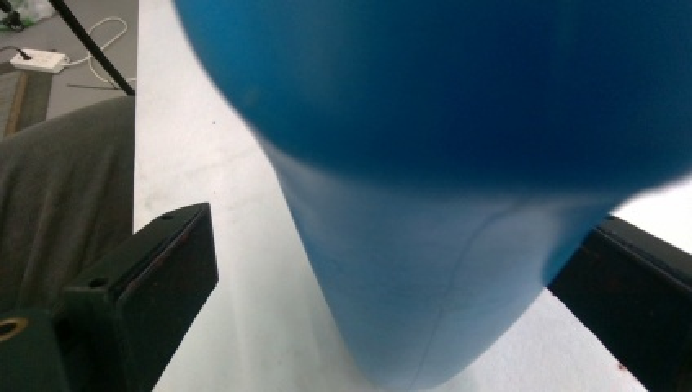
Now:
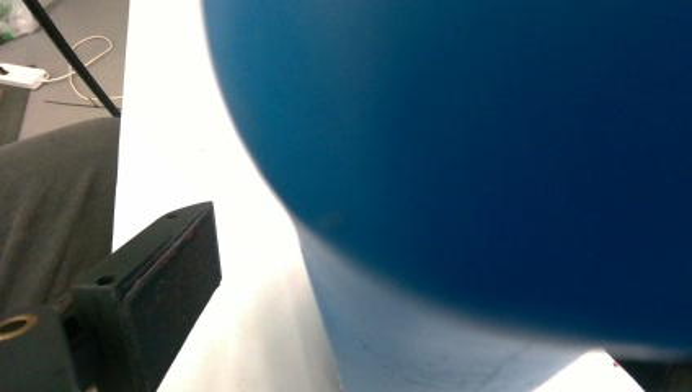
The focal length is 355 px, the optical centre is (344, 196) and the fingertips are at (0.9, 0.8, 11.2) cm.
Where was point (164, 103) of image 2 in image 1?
[175, 80]
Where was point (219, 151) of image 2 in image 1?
[230, 124]
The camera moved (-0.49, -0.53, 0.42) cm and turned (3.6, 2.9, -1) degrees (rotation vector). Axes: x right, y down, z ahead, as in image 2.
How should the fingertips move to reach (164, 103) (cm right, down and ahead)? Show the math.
In image 1: (175, 80)
Lens distortion: small
With the camera's turn undone = (175, 80) rotated by (-3.6, -2.9, 1) degrees = (158, 99)
Parallax in x = 158 − 164 = -6 px, too small to triangulate
Estimated depth ≈ 26.3 cm
Right of the camera ≈ -13.5 cm
Down from the camera ≈ -6.9 cm
From the fingertips = (right, down, depth) − fingertips = (-13.5, -6.9, 26.3) − (0.9, 0.8, 11.2) = (-14.4, -7.7, 15.1) cm
Between the fingers? no
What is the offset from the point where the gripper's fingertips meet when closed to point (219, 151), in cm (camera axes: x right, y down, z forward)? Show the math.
In image 1: (230, 124)
Lens distortion: small
With the camera's turn undone = (230, 124) rotated by (-3.6, -2.9, 1) degrees = (212, 144)
Parallax in x = 212 − 219 = -7 px, too small to triangulate
Estimated depth ≈ 23.3 cm
Right of the camera = (x − centre x) × depth / focal length = (219 − 344) × 23.3 / 355 = -8.2 cm
Down from the camera = (y − centre y) × depth / focal length = (151 − 196) × 23.3 / 355 = -3.0 cm
From the fingertips = (right, down, depth) − fingertips = (-8.2, -3.0, 23.3) − (0.9, 0.8, 11.2) = (-9.1, -3.8, 12.1) cm
Between the fingers? no
